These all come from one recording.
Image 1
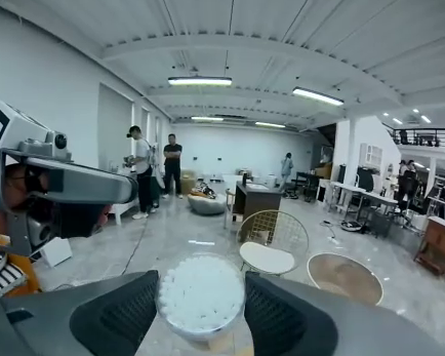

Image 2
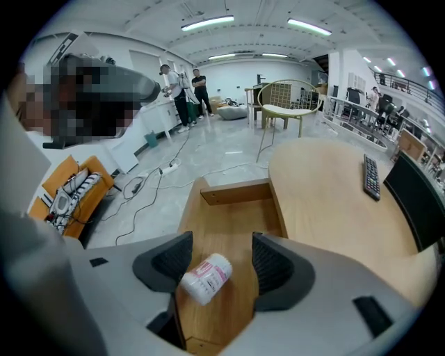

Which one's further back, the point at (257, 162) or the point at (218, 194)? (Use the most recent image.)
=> the point at (257, 162)
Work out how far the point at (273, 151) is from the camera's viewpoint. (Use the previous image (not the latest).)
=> 615 centimeters
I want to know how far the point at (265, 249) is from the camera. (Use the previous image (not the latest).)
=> 117 centimeters
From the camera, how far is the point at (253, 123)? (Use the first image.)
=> 592 centimeters
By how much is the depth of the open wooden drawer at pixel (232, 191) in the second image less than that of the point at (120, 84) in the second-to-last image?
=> 245 centimeters
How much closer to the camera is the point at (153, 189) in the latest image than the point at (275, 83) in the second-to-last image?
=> 239 centimeters
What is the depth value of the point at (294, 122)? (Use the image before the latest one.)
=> 562 centimeters
